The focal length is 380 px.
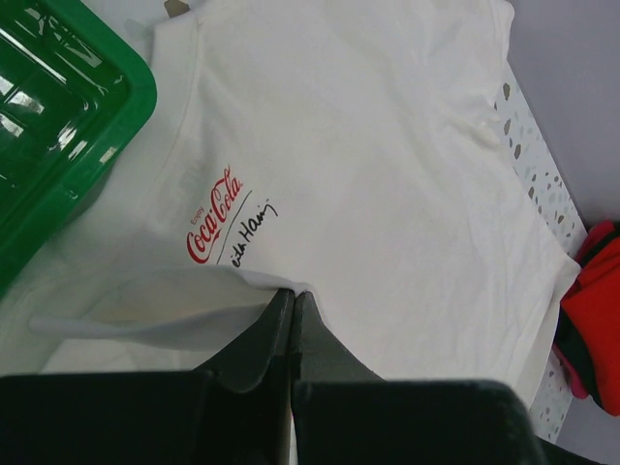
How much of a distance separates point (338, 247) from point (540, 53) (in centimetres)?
35.1

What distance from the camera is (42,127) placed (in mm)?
190

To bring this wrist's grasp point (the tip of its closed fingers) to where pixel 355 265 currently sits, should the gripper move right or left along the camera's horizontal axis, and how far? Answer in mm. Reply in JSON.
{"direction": "right", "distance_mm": 42}

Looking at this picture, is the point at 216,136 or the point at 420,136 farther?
the point at 420,136

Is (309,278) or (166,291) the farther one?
(309,278)

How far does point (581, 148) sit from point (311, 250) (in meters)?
0.467

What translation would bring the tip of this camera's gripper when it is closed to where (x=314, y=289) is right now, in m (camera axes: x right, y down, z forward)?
(0.007, 0.019, 0.160)

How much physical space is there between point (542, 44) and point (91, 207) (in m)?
0.486

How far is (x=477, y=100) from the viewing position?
40.2 centimetres

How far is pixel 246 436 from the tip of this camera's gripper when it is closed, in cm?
9.5

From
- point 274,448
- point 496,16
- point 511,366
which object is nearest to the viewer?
point 274,448

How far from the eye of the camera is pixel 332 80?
0.292 m

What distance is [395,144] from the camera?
341mm

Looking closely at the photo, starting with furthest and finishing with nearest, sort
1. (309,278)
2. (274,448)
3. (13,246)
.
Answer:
(309,278)
(13,246)
(274,448)

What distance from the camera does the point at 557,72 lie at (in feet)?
1.472

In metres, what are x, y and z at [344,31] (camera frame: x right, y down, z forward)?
(0.022, -0.159, 0.291)

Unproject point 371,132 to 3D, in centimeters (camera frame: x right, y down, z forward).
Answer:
(4.7, -8.8, 32.3)

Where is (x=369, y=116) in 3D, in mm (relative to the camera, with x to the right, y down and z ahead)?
(45, -100, 319)

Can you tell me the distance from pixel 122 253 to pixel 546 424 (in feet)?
2.502

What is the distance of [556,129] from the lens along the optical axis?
52.6cm

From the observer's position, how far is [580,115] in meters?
0.485

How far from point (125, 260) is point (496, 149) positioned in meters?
0.406

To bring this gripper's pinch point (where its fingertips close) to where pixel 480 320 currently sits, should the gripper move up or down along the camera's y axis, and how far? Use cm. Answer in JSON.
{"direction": "down", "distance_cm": 8.2}

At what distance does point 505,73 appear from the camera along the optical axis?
428mm

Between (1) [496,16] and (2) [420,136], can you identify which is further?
(1) [496,16]

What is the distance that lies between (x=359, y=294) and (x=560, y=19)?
1.170ft

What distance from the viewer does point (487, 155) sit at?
0.430 m
